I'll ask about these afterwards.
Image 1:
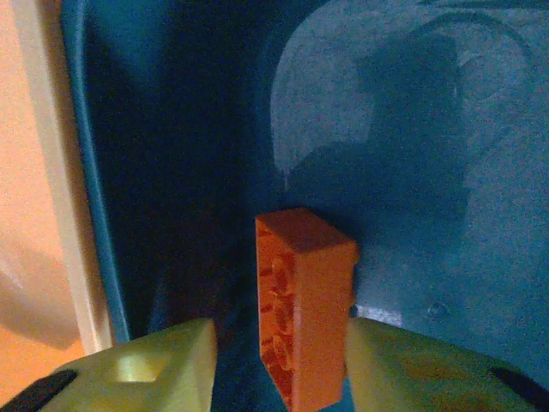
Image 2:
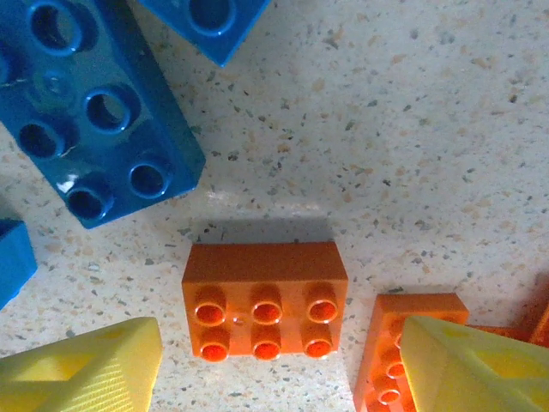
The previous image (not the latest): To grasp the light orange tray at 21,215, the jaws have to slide left.
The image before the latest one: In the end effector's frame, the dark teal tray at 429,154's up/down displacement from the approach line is 0.04 meters up.
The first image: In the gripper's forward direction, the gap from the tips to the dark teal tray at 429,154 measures 0.03 meters.
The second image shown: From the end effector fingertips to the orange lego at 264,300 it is 0.01 meters.
